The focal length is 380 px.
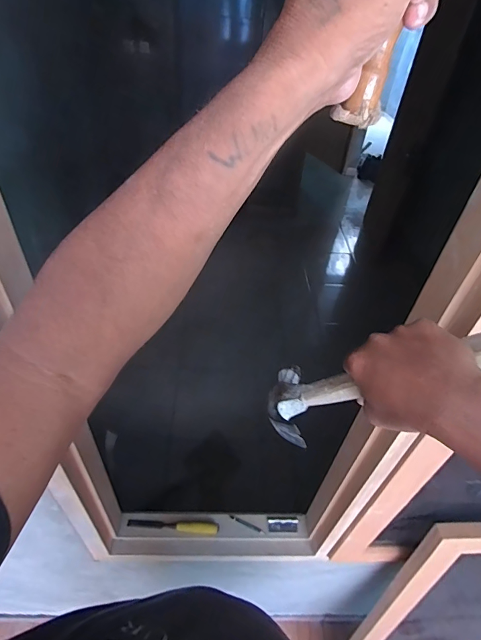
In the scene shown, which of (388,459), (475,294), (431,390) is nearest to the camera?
(431,390)

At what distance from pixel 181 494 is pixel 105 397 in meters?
0.967

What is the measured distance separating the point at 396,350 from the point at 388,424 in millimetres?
68

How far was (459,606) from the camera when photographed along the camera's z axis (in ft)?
5.169

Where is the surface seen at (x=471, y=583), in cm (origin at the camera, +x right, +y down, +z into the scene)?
(95.4, 109.3, 155.1)

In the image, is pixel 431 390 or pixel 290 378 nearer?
pixel 431 390

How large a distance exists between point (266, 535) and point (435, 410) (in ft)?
2.832

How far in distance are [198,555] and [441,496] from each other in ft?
1.969

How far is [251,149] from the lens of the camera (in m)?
0.233

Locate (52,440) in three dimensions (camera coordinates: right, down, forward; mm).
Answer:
(-125, 80, 248)

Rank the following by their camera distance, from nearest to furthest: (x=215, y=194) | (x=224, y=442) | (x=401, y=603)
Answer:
(x=215, y=194) → (x=401, y=603) → (x=224, y=442)

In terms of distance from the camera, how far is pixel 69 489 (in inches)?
27.29

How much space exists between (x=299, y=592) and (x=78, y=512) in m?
0.845

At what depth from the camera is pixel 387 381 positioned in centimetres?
32.4

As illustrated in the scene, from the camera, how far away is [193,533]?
97.0cm

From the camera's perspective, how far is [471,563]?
1.553 meters

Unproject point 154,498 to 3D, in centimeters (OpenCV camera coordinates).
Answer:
(-44.3, 92.6, 194.0)

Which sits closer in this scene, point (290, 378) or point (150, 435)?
point (290, 378)

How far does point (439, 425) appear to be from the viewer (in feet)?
0.940

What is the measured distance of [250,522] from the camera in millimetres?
1003

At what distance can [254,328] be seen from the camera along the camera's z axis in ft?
9.283

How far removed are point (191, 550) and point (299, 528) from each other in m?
0.289
